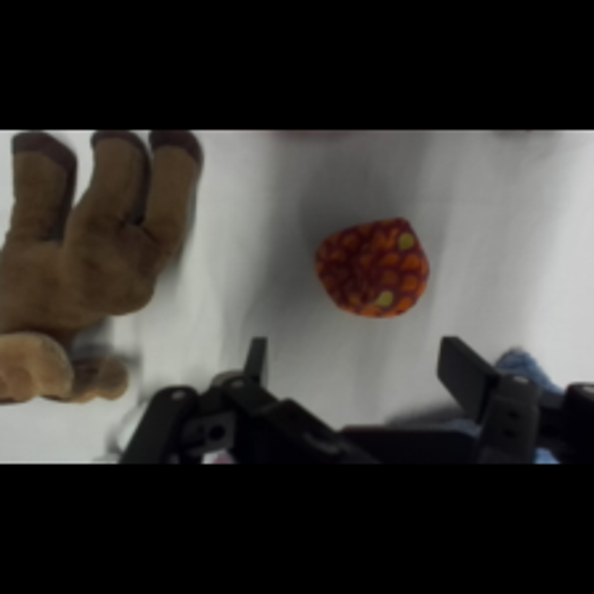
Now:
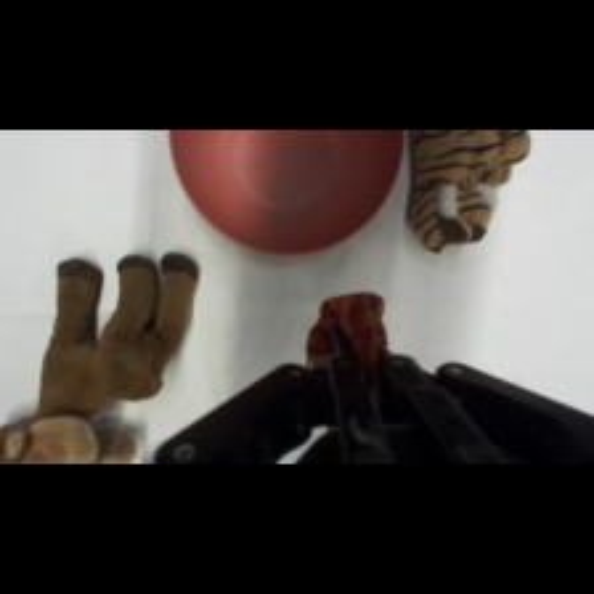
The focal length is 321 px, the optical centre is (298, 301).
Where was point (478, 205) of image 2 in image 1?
out of view
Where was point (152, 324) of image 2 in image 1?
[141, 219]
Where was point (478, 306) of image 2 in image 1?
[572, 212]
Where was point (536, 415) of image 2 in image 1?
on the gripper
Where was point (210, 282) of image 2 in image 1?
[217, 171]
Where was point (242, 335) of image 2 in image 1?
[259, 245]
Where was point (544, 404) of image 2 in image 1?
on the gripper
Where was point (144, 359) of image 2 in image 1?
[127, 257]
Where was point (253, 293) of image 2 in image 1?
[273, 187]
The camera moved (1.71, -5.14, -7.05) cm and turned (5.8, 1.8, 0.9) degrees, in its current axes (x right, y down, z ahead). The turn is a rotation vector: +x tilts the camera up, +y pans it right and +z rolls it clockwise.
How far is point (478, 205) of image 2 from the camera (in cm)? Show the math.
In image 1: out of view, so can't triangulate
Depth ≈ 25.8 cm
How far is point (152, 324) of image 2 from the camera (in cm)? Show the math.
In image 1: (141, 219)
Lens distortion: small
Without the rotation = (141, 219) rotated by (-5.8, -1.8, -0.9) degrees = (131, 254)
Shift in y = 254 - 324 = -70 px
Pixels from centre = 254 - 301 = -47 px
Depth = (focal length × move down - pixels from centre × move ahead) / shift = (321 × (-5.14) - (-47) × (-7.05)) / (-70) = (-1649.94 - 331.35) / (-70) = -1981.29 / (-70) = 28.3 cm
